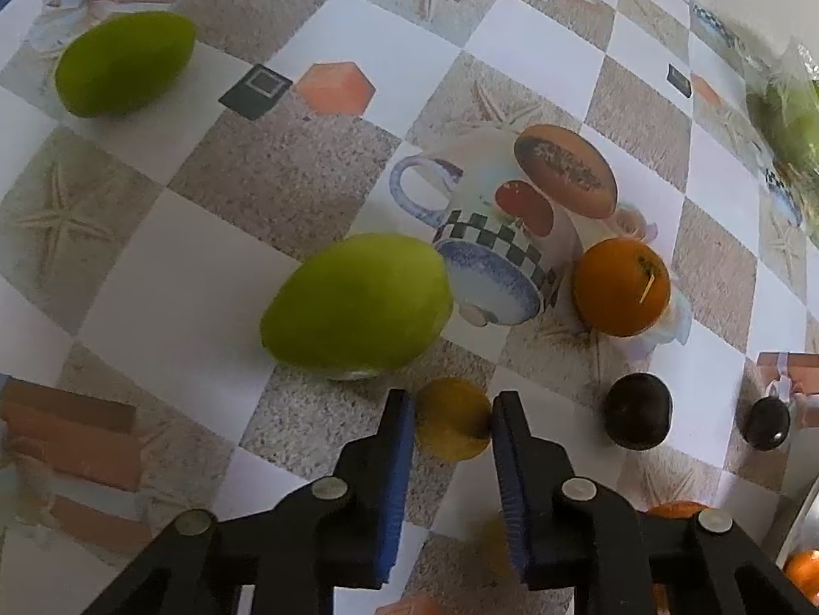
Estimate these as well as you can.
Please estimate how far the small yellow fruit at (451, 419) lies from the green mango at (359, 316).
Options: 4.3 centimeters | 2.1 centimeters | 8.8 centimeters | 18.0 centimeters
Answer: 4.3 centimeters
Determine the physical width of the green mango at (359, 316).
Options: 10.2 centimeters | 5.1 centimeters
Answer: 5.1 centimeters
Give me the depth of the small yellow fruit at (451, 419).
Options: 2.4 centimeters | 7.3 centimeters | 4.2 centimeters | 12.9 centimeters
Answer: 12.9 centimeters
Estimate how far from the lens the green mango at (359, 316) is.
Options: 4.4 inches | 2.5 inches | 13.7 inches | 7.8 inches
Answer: 4.4 inches
